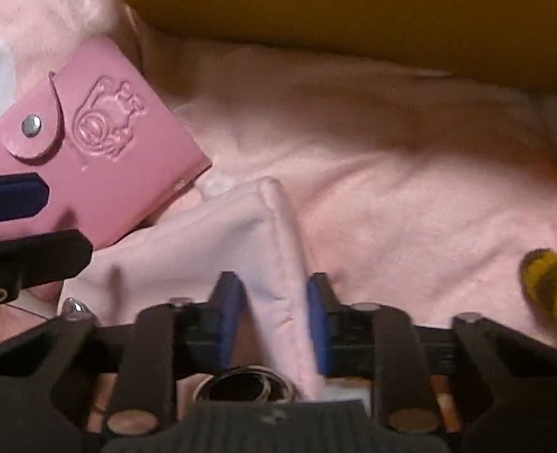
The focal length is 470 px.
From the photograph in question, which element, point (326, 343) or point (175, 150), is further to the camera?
point (175, 150)

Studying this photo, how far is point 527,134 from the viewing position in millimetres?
162

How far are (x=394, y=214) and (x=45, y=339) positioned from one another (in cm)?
13.0

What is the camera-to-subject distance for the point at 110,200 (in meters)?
0.184

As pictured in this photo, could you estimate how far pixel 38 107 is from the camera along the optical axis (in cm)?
18.1

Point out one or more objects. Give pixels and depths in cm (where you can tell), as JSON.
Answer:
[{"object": "pink pouch", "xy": [232, 239], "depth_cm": 14.3}, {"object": "wallet", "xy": [90, 148], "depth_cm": 18.3}, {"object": "keyring", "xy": [244, 388]}]

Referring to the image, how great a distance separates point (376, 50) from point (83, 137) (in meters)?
0.124

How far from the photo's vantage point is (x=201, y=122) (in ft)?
0.659

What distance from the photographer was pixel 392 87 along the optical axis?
180 millimetres

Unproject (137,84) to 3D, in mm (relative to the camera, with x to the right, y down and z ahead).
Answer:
(-58, -58, 187)

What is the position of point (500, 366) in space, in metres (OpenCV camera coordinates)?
(0.036, 0.024, 0.072)

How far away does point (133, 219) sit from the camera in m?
0.186

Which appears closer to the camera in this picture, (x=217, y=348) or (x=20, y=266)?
(x=217, y=348)

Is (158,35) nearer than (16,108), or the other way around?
(16,108)

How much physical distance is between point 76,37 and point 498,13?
17.5cm

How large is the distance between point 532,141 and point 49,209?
0.191 meters

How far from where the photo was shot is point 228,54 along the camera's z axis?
8.07 inches

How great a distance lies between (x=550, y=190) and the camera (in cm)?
15.6
